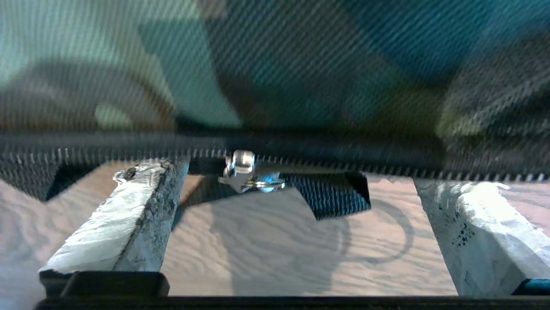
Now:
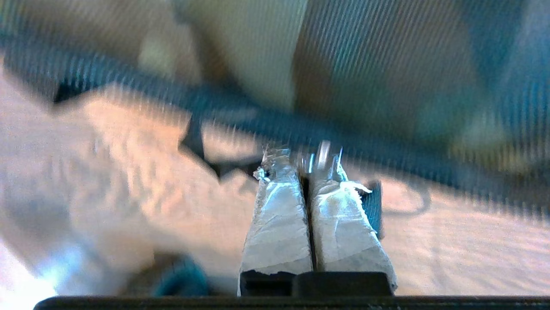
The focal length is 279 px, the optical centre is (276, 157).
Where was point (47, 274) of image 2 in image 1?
out of view
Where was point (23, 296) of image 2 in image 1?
out of view
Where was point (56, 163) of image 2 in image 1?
out of view
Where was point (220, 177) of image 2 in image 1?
hidden
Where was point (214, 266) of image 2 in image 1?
out of view
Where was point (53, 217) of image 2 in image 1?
out of view
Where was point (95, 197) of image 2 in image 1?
out of view
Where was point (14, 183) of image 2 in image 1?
out of view
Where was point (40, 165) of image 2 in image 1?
out of view
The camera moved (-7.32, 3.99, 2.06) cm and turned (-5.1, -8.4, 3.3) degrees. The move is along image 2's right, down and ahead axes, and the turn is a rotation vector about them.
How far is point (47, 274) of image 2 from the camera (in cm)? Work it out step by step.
Match in image 1: out of view, so can't triangulate
Estimated depth ≈ 55.0 cm
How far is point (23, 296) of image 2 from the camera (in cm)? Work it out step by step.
Match in image 1: out of view, so can't triangulate
Estimated depth ≈ 61.2 cm
